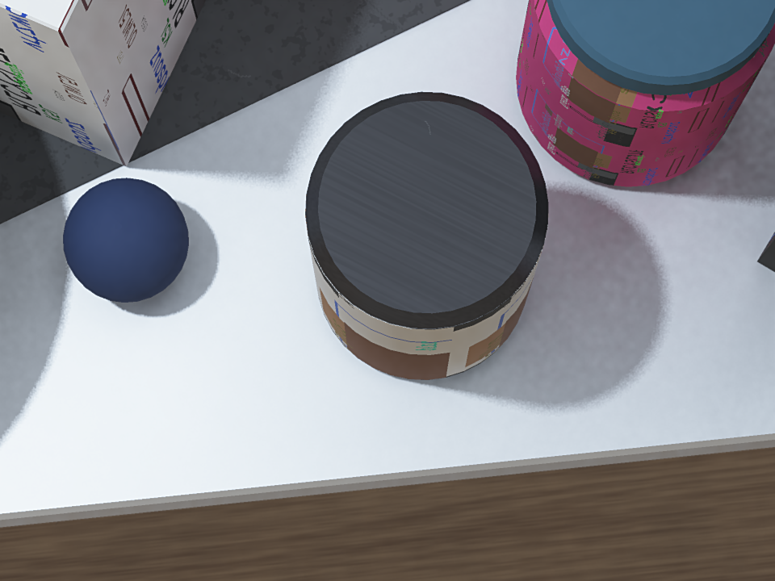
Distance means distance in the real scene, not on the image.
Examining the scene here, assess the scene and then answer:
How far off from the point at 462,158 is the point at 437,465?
0.137m

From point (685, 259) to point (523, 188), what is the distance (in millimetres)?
127

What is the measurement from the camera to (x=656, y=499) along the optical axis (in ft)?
4.855

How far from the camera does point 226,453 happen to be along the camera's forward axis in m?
0.759

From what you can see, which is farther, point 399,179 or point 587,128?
point 587,128

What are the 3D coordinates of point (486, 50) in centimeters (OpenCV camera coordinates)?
(3.5, -8.6, 78.7)

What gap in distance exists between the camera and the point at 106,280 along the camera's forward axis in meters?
0.736

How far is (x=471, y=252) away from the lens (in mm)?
660

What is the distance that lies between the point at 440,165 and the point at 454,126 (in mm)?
13

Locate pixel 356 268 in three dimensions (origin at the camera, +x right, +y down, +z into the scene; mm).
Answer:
(-9, -7, 659)

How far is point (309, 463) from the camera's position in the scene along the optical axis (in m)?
0.758

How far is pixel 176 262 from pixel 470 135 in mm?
129

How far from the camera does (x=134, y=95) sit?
29.25 inches

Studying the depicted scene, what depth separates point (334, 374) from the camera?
2.508 ft

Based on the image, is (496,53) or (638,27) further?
(496,53)

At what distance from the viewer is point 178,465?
29.86 inches
